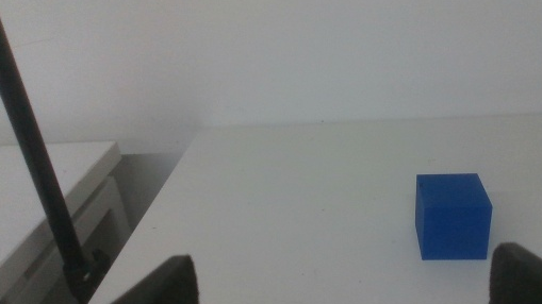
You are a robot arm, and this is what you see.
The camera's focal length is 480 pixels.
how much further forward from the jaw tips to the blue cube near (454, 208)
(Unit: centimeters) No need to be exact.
approximately 23 centimeters
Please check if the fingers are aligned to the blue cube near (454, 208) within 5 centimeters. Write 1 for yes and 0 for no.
0
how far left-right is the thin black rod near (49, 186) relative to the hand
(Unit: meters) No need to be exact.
0.26 meters left
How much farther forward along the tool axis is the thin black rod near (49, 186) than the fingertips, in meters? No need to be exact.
approximately 0.30 meters
